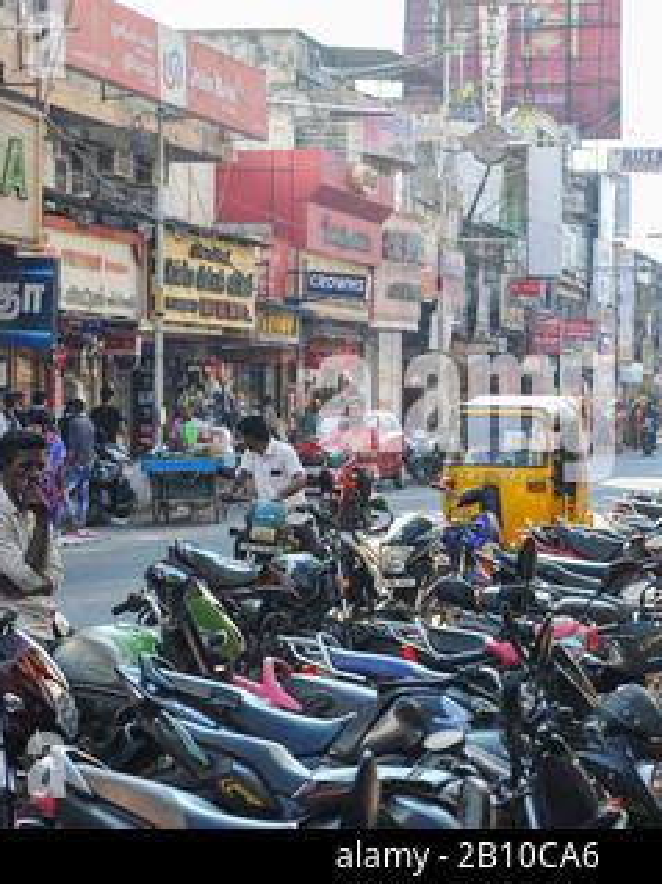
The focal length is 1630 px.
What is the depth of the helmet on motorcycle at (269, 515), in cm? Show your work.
Opposite edges: (247, 516), (286, 516)
Physical size ≈ 26.8 cm
Size in the image = 286 − 247 = 39 px
Distance from the camera = focal length × physical size ÷ size in the image = 1630 × 26.8 ÷ 39 = 1120.1 cm
